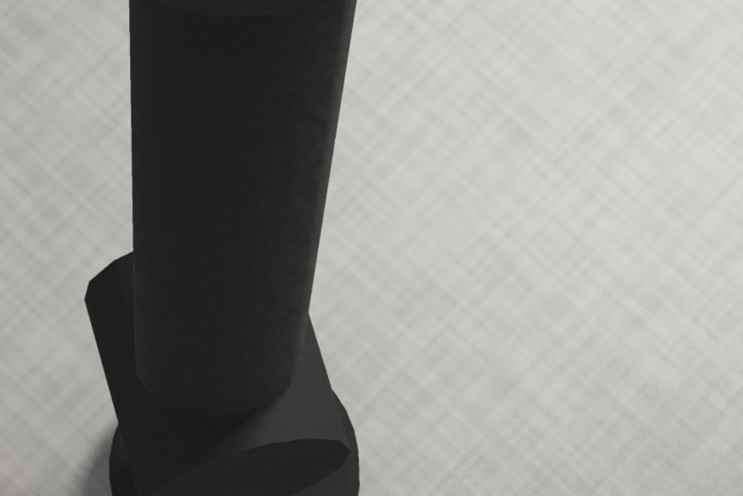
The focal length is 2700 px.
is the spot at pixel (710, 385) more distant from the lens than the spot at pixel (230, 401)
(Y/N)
Y
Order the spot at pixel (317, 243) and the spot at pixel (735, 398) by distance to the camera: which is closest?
the spot at pixel (317, 243)
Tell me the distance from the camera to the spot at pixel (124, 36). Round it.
5 ft
